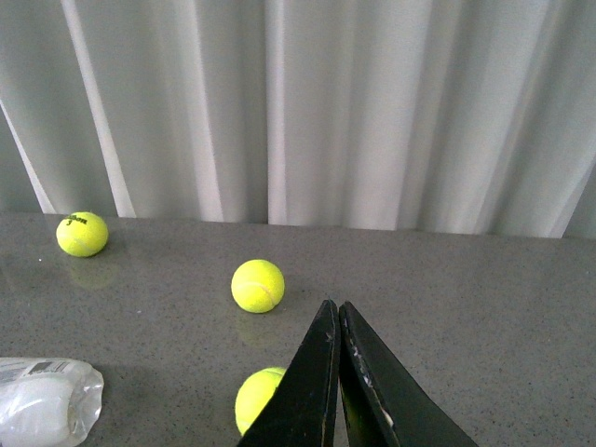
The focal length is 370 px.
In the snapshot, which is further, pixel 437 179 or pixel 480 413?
pixel 437 179

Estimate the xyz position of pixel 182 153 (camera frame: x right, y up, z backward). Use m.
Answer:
(-0.203, 0.131, -0.647)

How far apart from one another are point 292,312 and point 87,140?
47.7 cm

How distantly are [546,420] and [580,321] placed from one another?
193 mm

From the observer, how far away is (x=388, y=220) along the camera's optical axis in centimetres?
68.7

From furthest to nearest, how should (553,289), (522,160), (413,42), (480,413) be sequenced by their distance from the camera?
1. (522,160)
2. (553,289)
3. (413,42)
4. (480,413)

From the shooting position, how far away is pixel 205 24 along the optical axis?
49.9 centimetres

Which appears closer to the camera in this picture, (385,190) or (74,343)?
(74,343)

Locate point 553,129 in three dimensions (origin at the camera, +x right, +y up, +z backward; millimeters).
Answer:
(422, 162, -607)

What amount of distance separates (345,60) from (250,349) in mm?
430

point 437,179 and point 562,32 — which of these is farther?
point 437,179

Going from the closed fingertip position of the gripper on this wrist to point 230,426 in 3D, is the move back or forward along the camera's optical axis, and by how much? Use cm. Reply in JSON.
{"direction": "forward", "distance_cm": 25.3}

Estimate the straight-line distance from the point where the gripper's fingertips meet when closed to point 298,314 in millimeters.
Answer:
401

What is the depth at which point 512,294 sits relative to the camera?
0.54 metres

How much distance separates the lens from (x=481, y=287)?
0.55 m

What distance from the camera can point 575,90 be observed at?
564 mm

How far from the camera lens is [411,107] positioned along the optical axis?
0.56 meters

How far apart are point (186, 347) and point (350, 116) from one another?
16.54 inches

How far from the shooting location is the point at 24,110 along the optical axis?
0.58 metres

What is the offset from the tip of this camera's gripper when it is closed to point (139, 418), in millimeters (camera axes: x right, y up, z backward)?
(-163, -163, -257)

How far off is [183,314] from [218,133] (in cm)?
28.4

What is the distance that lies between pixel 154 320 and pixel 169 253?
15.2 centimetres

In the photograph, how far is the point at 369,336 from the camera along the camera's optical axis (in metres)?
0.08

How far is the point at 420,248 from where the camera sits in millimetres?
645

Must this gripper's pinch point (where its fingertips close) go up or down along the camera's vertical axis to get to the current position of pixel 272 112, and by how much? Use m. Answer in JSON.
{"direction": "up", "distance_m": 0.205}

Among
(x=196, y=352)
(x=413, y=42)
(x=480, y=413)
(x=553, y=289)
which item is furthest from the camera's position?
(x=553, y=289)

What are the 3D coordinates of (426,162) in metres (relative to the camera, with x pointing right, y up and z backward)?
(0.223, 0.115, -0.648)
